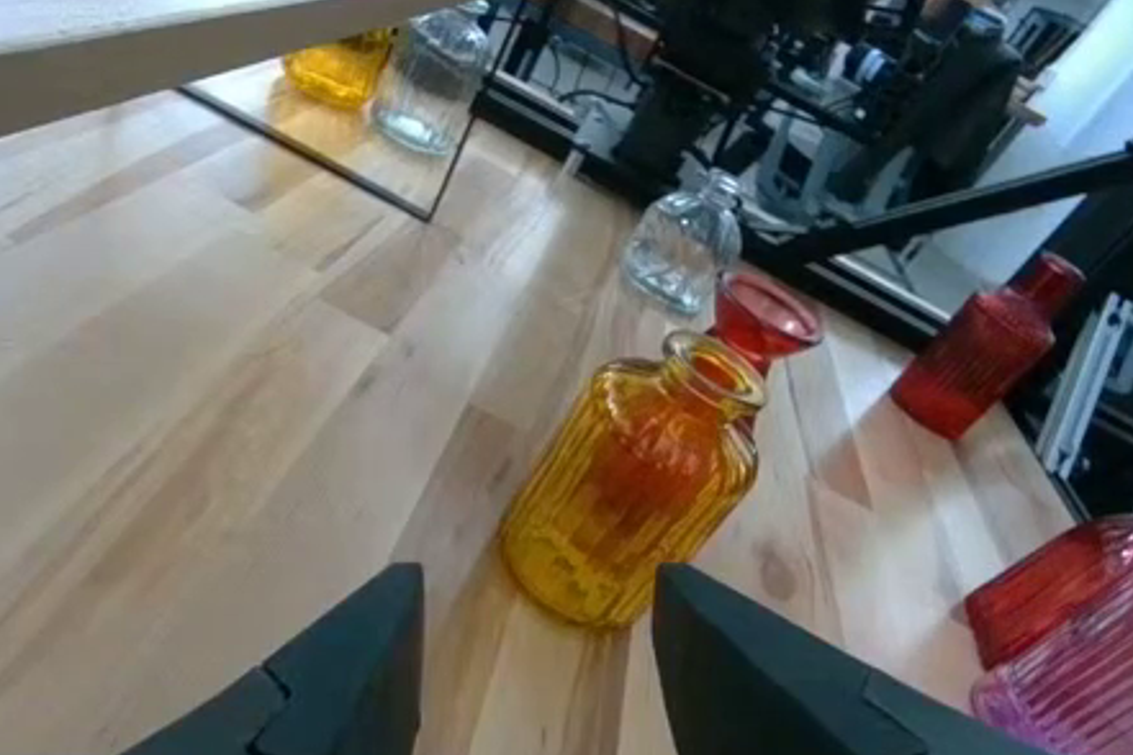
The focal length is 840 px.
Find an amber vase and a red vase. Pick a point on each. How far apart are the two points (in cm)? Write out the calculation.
Amber vase: pixel (643, 476), depth ~ 24.9 cm
Red vase: pixel (969, 368), depth ~ 55.3 cm
Gap in the image plane ~ 28.8 cm
Depth gap = 55.3 - 24.9 = 30.4 cm
Straight-line distance = sqrt(gap in the image plane**2 + depth gap**2) = sqrt(28.8**2 + 30.4**2) = 41.9 cm
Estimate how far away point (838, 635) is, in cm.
34.4
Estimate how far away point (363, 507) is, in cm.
28.4
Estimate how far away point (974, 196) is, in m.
0.62
